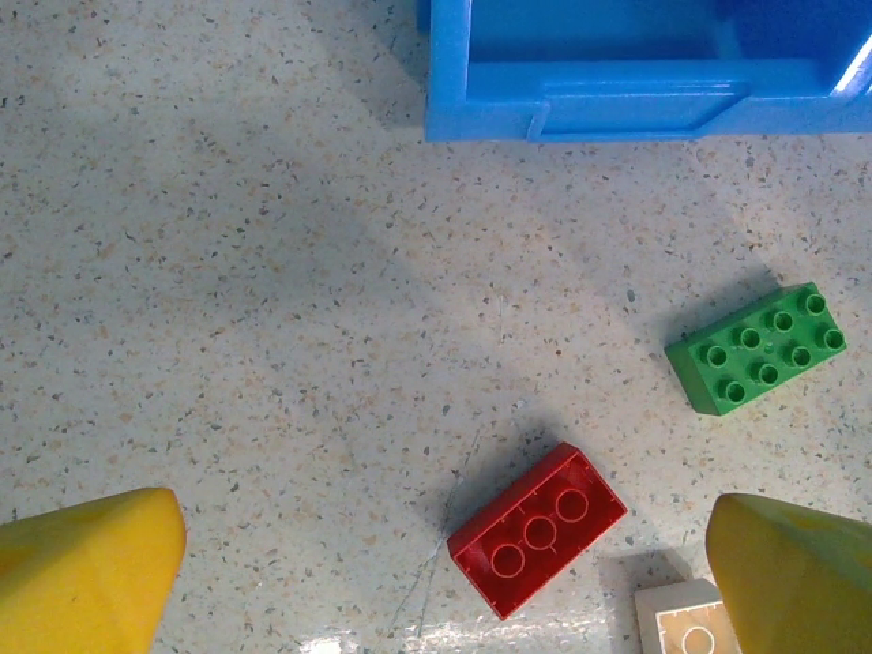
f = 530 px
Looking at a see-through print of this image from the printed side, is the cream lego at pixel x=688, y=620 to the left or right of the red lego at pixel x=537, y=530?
right

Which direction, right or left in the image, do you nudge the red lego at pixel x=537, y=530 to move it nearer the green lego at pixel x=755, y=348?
right

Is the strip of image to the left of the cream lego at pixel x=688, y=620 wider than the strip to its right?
yes

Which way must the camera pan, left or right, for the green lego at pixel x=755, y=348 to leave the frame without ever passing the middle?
left

